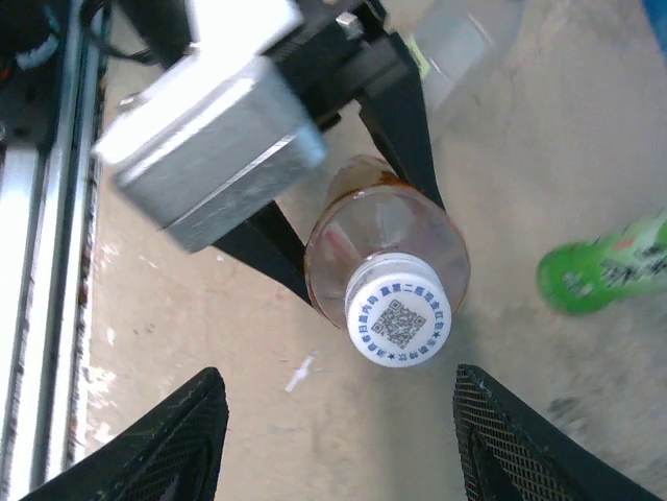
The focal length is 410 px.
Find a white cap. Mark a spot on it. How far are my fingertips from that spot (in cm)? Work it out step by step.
Where the fingertips would meet: at (339, 387), depth ≈ 9.6 cm
White cap: at (397, 303), depth ≈ 11.0 cm
Forward = object depth − fingertip depth = 11.0 − 9.6 = 1.4 cm
Right of the fingertips ≈ 1.6 cm
Down from the fingertips ≈ -1.8 cm
Straight-line distance = √(forward² + right² + down²) = √(1.4² + 1.6² + (-1.8)²) = 2.8 cm
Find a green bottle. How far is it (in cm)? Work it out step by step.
Position in the image: (582, 276)
Edge pixels: (598, 238), (619, 299)
Size in pixels = √((619 − 598)² + (299 − 238)²) = 65 px
True size ≈ 5.3 cm
Distance from the camera = focal length × true size ÷ size in pixels = 410 × 5.3 ÷ 65 = 33.4 cm
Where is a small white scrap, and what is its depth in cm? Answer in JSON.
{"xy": [299, 375], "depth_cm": 31.7}
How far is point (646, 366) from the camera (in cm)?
40.8
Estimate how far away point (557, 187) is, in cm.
44.8
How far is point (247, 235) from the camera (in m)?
0.145
